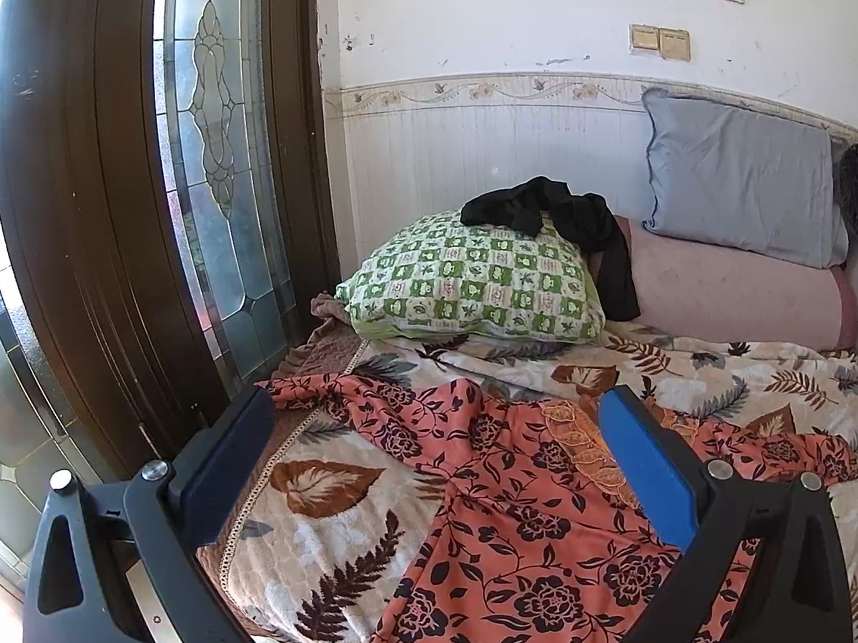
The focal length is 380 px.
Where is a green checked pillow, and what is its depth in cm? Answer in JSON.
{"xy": [444, 274], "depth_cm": 75.5}
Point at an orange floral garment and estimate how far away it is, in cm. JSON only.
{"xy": [534, 562], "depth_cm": 35.9}
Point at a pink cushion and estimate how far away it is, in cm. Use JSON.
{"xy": [708, 291], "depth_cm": 70.6}
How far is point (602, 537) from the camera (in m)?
0.373
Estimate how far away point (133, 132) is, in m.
0.598
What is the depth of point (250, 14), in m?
0.799
